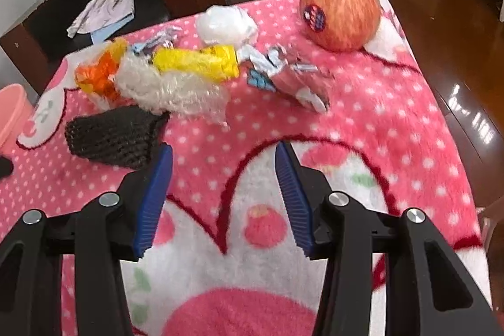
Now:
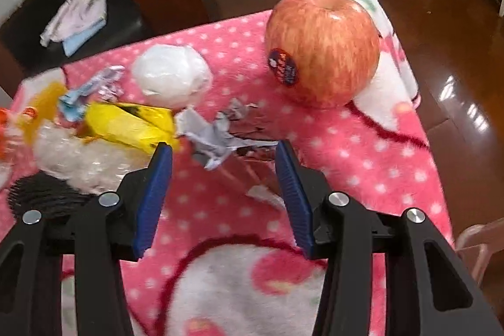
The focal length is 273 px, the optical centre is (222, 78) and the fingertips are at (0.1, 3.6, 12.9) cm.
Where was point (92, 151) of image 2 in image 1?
[169, 75]
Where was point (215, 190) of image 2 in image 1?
[265, 107]
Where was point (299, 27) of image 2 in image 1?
out of view
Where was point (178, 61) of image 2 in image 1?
[234, 15]
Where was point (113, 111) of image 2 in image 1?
[181, 51]
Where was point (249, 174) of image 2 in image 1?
[297, 79]
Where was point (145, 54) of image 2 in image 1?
[207, 13]
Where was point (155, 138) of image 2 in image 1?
[223, 63]
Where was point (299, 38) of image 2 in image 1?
out of view
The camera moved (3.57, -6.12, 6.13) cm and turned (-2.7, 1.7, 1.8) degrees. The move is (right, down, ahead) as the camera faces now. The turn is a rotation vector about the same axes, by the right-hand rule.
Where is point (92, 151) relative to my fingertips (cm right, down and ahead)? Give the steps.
Same point in image 1: (169, 75)
Lens distortion: too large to triangulate
Estimated depth ≈ 16.1 cm
Right of the camera ≈ -8.6 cm
Down from the camera ≈ 4.9 cm
Offset = (right, down, depth) - fingertips = (-8.6, 4.9, 16.1) - (0.1, 3.6, 12.9) = (-8.7, 1.3, 3.2) cm
If I closed now, would that point be between the fingertips? no
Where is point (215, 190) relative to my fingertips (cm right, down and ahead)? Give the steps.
Same point in image 1: (265, 107)
Lens distortion: small
With the camera's turn undone = (265, 107) rotated by (2.7, -1.7, -1.8) degrees = (257, 93)
Parallax in y = 93 - 190 = -97 px
Pixels from centre = 93 - 78 = 15 px
Depth = (focal length × move down - pixels from centre × move ahead) / parallax = (273 × (-6.12) - 15 × 6.13) / (-97) = (-1670.76 - 91.95) / (-97) = -1762.71 / (-97) = 18.2 cm
Right of the camera ≈ -0.5 cm
Down from the camera ≈ 7.9 cm
Offset = (right, down, depth) - fingertips = (-0.5, 7.9, 18.2) - (0.1, 3.6, 12.9) = (-0.6, 4.3, 5.3) cm
If I closed now, would that point be between the fingertips? no
